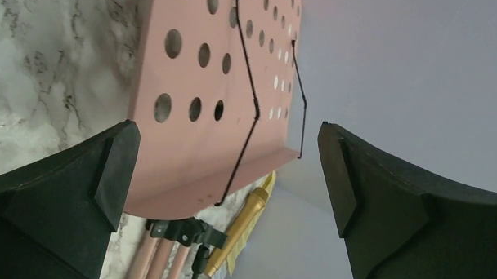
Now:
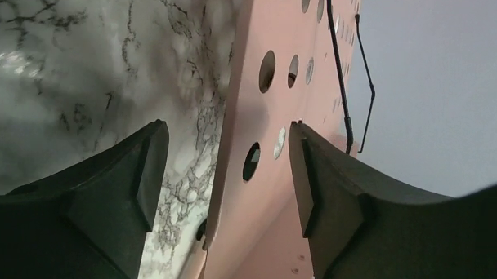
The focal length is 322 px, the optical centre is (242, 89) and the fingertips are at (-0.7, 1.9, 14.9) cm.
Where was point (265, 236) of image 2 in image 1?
[185, 186]
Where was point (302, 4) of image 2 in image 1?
[208, 7]
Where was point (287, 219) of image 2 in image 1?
[216, 179]
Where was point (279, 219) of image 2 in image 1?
[209, 178]
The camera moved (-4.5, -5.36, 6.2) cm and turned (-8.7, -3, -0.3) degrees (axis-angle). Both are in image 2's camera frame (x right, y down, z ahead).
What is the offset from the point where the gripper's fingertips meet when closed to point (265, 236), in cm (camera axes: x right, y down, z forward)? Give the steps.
Match in image 1: (185, 186)
Lens distortion: small
Without the rotation = (185, 186) rotated by (8.7, 3, 0.3) degrees = (203, 134)
Parallax in y = 134 - 236 = -102 px
Pixels from centre = 134 - 89 = 45 px
Depth = (focal length · move down - pixels from centre · move ahead) / parallax = (322 · (-5.36) - 45 · 6.2) / (-102) = (-1725.92 - 279) / (-102) = -2004.92 / (-102) = 19.7 cm
Right of the camera = (x - centre x) · depth / focal length = (265 - 242) · 19.7 / 322 = 1.4 cm
Down from the camera = (y - centre y) · depth / focal length = (236 - 89) · 19.7 / 322 = 9.0 cm
Offset = (right, down, depth) - fingertips = (1.4, 9.0, 19.7) - (-0.7, 1.9, 14.9) = (2.1, 7.1, 4.8) cm
Between the fingers? no
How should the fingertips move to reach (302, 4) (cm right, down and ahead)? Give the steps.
Match in image 1: (208, 7)
Lens distortion: small
Without the rotation = (208, 7) rotated by (8.7, 3, 0.3) degrees = (224, -47)
Parallax in x = 224 - 302 = -78 px
Pixels from centre = 224 - 242 = -18 px
Depth = (focal length · move right - pixels from centre · move ahead) / parallax = (322 · (-4.5) - (-18) · 6.2) / (-78) = (-1449 - (-111.6)) / (-78) = -1337.4 / (-78) = 17.1 cm
Right of the camera = (x - centre x) · depth / focal length = (302 - 242) · 17.1 / 322 = 3.2 cm
Down from the camera = (y - centre y) · depth / focal length = (4 - 89) · 17.1 / 322 = -4.5 cm
Offset = (right, down, depth) - fingertips = (3.2, -4.5, 17.1) - (-0.7, 1.9, 14.9) = (3.9, -6.4, 2.2) cm
Between the fingers? no
